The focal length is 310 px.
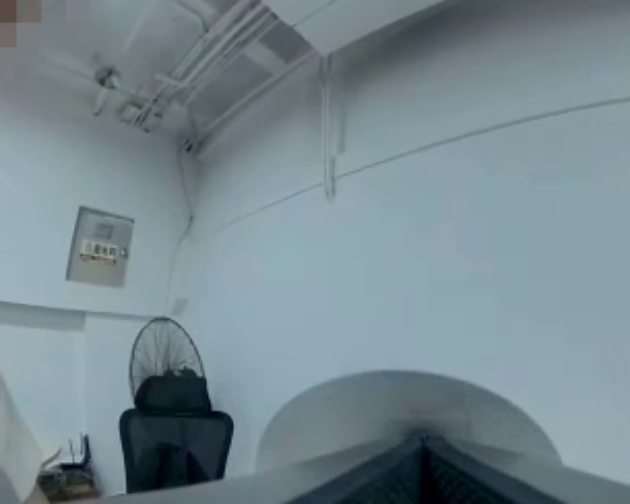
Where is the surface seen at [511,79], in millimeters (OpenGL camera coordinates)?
(750, 760, -1049)

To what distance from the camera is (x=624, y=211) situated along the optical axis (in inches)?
25.42

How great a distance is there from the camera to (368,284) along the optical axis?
1.326 meters

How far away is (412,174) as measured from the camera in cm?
129.3

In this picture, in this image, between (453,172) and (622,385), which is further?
(453,172)

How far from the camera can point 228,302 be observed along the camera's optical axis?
2.157 m

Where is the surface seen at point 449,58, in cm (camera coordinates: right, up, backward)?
(57.6, 96.6, -131.2)

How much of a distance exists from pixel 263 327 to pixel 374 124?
4.081 ft

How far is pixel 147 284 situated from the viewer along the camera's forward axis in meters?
2.715

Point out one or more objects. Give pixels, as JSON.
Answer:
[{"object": "pale dome", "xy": [401, 399]}]

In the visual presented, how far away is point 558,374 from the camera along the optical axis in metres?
0.698

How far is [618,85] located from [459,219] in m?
0.819

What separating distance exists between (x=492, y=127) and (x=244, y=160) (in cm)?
183.4

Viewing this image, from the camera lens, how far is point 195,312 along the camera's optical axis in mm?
2509

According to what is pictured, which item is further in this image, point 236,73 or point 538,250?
point 236,73

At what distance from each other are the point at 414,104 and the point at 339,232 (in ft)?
2.339

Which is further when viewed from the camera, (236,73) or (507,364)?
(236,73)

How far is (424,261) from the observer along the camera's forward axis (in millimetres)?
1150
